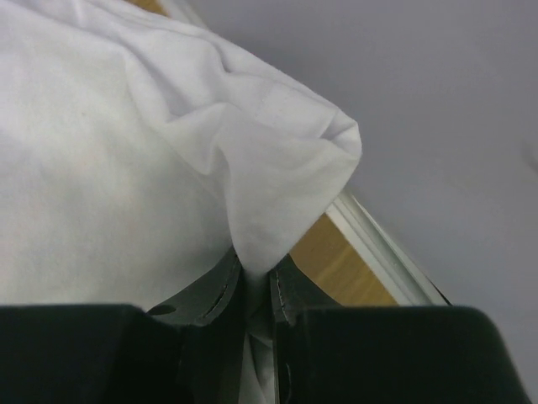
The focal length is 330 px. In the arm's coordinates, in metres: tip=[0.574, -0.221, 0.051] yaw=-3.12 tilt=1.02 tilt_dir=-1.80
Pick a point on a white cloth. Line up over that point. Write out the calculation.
White cloth: pixel (157, 147)
Going straight down, the gripper lands at: (259, 247)
Offset right in the picture ≈ -0.042 m
Offset up in the picture ≈ 0.049 m
Picture right, in the arm's axes = (cos(yaw), sin(yaw)) = (cos(-3.12), sin(-3.12)) = (-1.000, -0.022)
Picture up, in the arm's axes = (-sin(yaw), cos(yaw)) = (0.022, -1.000)
Move = offset right × picture right + offset up × picture up = -0.042 × (-1.000, -0.022) + 0.049 × (0.022, -1.000) = (0.043, -0.048) m
Goal = tip + move = (0.574, -0.221) + (0.043, -0.048) = (0.617, -0.269) m
Distance to move = √(0.043² + (-0.048)²) = 0.064 m
Lined up already (within 0.02 m)? 0.064 ≥ 0.02, so no
